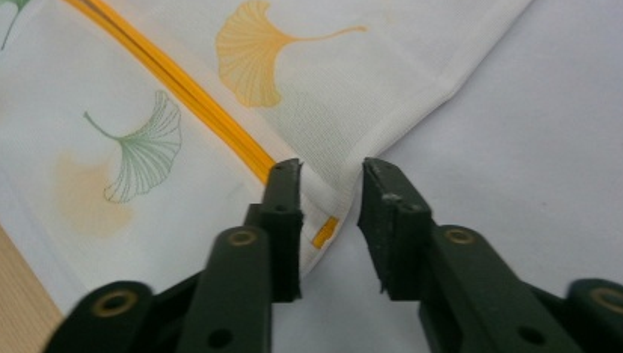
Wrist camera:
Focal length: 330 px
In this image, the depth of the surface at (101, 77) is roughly 176 mm.
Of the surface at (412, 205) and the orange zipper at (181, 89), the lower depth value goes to the surface at (412, 205).
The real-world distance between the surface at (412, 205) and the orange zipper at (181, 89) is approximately 131 mm.
